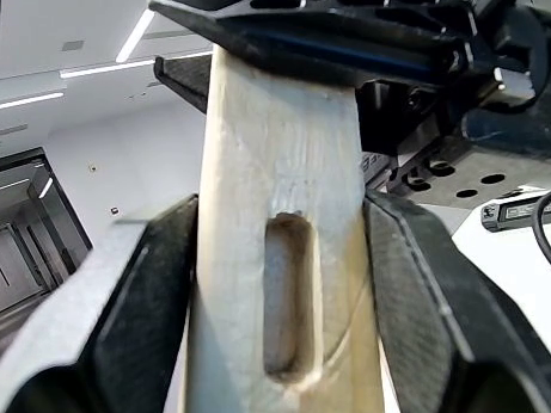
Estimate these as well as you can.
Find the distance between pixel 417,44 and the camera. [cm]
Approx. 8.9 centimeters
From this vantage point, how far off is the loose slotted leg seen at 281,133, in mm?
Approx. 87 millimeters
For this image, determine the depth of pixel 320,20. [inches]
Approx. 3.4 inches
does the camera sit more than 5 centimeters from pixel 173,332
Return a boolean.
True
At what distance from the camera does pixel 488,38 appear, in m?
Approx. 0.090 meters
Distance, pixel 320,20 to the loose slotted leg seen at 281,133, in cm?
Approx. 2.9 centimeters
